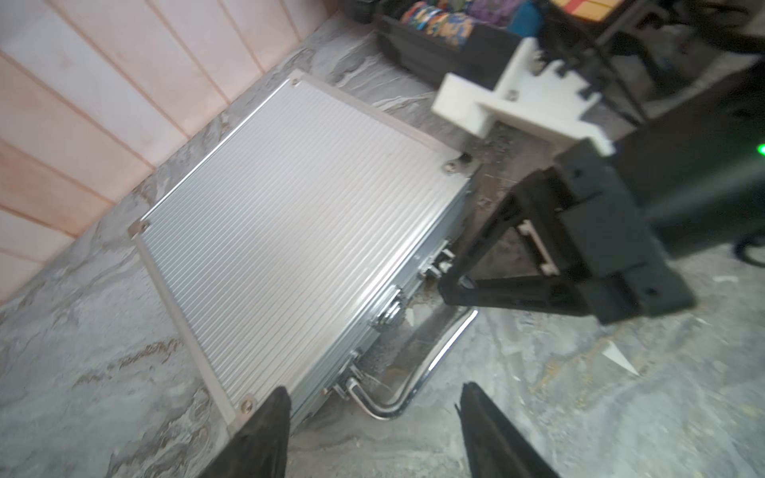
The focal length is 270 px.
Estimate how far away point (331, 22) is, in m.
0.391
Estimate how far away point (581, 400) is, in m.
0.161
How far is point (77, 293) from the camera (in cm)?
30.4
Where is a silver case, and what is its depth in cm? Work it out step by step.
Pixel: (312, 218)
Endpoints: (189, 350), (420, 131)
Apparent size = √((420 - 189)² + (350 - 131)²) = 318 px
Actual size ≈ 20.9 cm
Depth = focal length · actual size / apparent size = 270 · 20.9 / 318 = 17.7 cm
